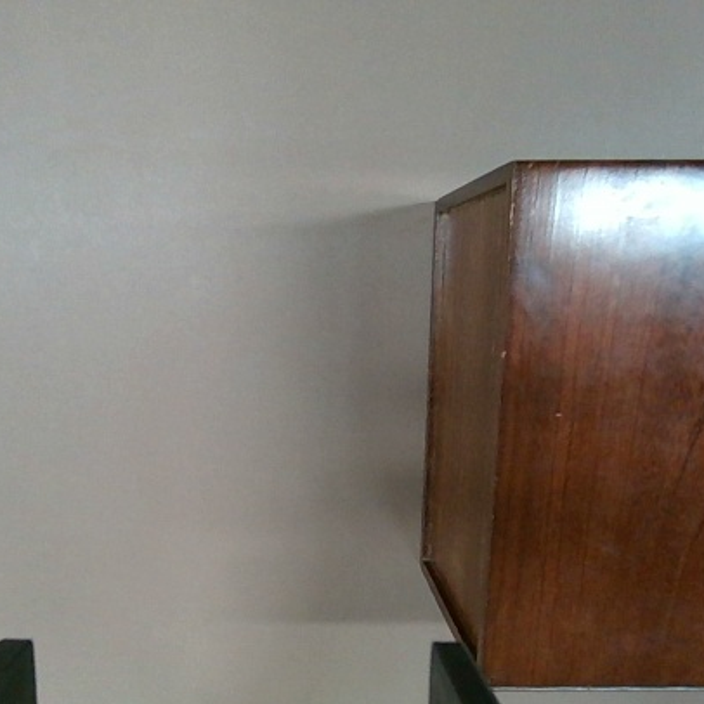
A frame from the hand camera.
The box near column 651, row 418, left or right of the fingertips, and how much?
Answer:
Right: 9.7 in.
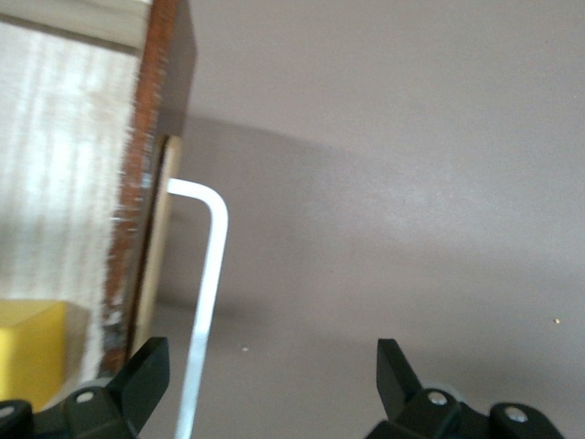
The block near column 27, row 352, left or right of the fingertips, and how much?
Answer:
Left: 4.5 in.
